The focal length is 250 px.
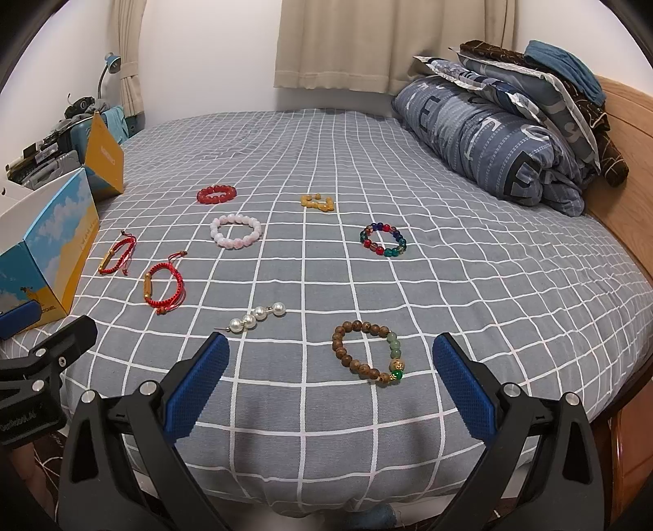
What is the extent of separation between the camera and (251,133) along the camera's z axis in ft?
2.879

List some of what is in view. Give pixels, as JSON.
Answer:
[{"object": "brown wooden bead bracelet", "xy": [367, 351]}]

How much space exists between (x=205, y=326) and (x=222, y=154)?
65.3 centimetres

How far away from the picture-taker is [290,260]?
0.908 feet

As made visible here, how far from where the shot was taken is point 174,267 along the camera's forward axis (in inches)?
9.88

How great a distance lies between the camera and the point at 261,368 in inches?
6.73

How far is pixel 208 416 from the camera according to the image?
0.445 ft

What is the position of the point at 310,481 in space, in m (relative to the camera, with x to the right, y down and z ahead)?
(-0.014, 0.135, 0.114)

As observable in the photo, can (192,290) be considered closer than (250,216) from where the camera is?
Yes

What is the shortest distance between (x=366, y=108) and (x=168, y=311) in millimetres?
1288

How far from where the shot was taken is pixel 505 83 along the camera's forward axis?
41.6 cm

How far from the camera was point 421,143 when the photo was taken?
906 mm

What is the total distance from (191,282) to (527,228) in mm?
551

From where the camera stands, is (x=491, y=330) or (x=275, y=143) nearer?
(x=491, y=330)

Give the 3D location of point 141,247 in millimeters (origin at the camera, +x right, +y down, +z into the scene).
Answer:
(-267, -25, 275)

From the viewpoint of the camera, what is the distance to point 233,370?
165 mm

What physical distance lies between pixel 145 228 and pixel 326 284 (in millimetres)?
300
